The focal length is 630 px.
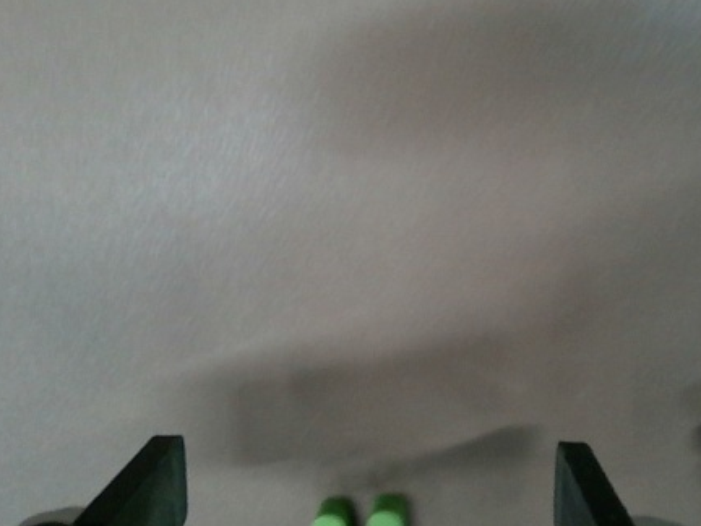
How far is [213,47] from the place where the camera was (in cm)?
14.7

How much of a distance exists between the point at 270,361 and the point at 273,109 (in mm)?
63

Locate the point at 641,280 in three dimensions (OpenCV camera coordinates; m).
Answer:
(0.070, 0.004, 0.146)

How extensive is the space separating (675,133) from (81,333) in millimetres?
155

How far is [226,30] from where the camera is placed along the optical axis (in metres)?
0.146

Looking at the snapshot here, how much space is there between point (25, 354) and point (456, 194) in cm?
12.0

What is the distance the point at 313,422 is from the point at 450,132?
0.082m

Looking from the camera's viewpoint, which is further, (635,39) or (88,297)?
(88,297)

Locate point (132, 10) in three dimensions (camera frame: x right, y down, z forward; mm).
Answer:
(-50, -58, 148)

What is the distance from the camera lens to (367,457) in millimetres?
167

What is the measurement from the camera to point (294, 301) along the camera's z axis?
0.523 feet

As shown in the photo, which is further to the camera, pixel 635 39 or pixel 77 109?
pixel 77 109

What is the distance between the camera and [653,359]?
15.0 centimetres

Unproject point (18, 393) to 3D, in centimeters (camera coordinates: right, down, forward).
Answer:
(-8.8, 3.4, 17.7)

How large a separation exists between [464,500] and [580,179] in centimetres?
8.9

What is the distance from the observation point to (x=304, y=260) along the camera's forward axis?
156 millimetres

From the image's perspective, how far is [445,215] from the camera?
14.9 centimetres

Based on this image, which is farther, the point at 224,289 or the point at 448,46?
the point at 224,289

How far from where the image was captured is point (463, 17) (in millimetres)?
137

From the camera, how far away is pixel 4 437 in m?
0.181

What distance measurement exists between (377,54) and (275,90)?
2.5cm
